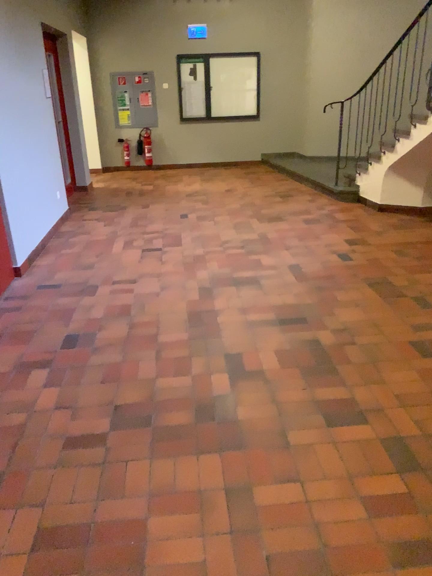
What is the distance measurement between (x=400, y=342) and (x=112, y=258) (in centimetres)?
268

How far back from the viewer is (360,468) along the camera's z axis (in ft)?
6.48

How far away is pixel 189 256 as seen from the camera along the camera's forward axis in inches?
177

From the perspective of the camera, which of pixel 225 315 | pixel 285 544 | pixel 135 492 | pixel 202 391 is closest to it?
pixel 285 544

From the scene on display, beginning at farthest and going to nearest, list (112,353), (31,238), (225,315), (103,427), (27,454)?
(31,238) > (225,315) > (112,353) > (103,427) > (27,454)

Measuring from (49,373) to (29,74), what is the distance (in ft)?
11.0

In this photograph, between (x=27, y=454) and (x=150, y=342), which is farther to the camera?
(x=150, y=342)

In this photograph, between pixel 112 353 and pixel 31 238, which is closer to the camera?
pixel 112 353

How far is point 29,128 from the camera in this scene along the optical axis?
180 inches

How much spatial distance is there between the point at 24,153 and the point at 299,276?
2716mm

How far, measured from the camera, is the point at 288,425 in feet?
7.35

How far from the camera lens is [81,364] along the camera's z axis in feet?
9.17

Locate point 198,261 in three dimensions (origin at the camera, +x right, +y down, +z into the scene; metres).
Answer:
(-0.16, -0.19, 4.37)

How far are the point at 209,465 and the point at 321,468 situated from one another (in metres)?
0.47

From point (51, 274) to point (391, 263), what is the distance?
296 centimetres

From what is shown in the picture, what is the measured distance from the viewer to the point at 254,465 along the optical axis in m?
2.01

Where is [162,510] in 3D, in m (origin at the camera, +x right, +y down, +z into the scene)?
(-0.20, 0.87, 1.81)

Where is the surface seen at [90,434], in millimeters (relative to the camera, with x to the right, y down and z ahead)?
(-583, 712, 2229)

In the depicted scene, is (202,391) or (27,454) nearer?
(27,454)

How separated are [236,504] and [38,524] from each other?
741 millimetres

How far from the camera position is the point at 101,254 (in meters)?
4.61

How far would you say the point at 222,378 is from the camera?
2635 millimetres

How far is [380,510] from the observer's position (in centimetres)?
178
